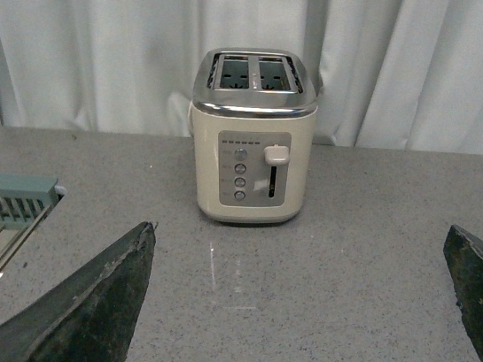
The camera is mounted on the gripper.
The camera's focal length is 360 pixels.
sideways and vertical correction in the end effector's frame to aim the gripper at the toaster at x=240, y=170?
Aligning the claw with the toaster at x=240, y=170 in the end effector's frame takes 1 inch left and 6 inches down.
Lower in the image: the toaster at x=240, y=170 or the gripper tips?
In the image, the gripper tips appear lower than the toaster at x=240, y=170.
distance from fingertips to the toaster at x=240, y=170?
The fingertips are 13 inches from the toaster at x=240, y=170.
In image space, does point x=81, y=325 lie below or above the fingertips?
Point x=81, y=325 appears below the fingertips in the image.
